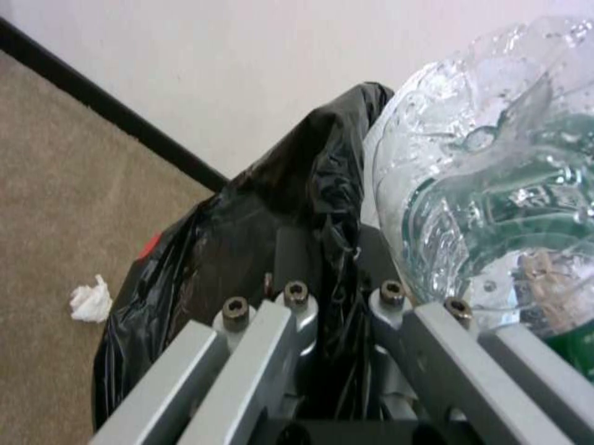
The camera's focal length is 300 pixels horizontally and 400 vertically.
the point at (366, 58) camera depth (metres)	0.677
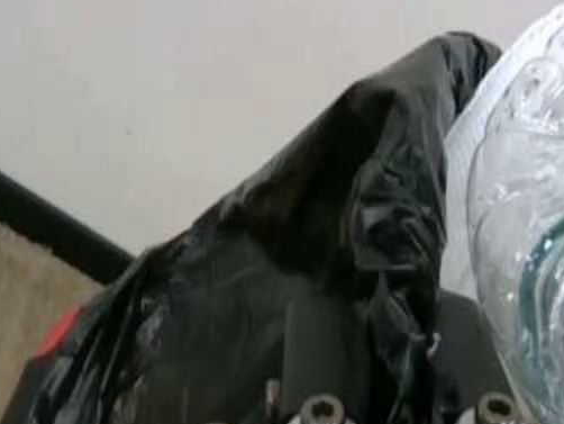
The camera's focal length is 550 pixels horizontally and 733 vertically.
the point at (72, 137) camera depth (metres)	0.630
